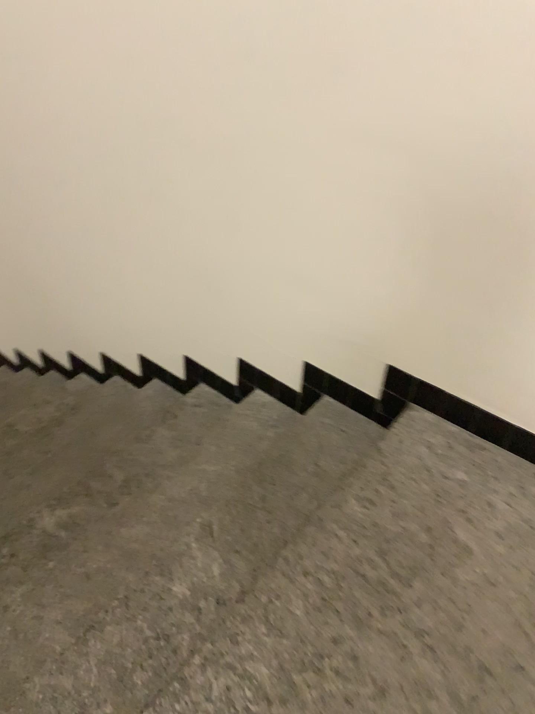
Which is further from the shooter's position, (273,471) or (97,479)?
(97,479)

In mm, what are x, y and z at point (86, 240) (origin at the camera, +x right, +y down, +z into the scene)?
(-765, -465, 2523)

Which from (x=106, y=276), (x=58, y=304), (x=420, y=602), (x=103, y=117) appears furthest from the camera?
(x=58, y=304)

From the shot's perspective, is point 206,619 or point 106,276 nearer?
point 206,619

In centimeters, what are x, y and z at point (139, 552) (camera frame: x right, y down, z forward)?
(-36, 57, 167)

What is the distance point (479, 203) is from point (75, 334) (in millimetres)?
2213

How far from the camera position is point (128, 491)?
2.00m

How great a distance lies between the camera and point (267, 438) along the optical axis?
6.72ft

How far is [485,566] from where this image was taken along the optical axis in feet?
4.64

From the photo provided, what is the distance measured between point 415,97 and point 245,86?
0.51 meters

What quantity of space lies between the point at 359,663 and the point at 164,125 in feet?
5.28

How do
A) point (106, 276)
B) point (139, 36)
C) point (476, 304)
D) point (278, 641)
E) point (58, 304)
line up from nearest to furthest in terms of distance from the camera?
point (278, 641), point (476, 304), point (139, 36), point (106, 276), point (58, 304)

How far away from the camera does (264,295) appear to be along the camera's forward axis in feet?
6.62

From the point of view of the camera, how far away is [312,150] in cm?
161

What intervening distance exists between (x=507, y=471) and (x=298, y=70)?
3.96 ft

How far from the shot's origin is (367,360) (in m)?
1.87

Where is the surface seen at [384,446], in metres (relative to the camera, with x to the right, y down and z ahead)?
(0.34, 0.28, 1.71)

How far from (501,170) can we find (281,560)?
1.03 metres

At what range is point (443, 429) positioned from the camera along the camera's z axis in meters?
1.76

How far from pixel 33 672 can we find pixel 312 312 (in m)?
1.23

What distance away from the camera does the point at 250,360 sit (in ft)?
7.32

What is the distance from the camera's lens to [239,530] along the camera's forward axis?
5.39ft
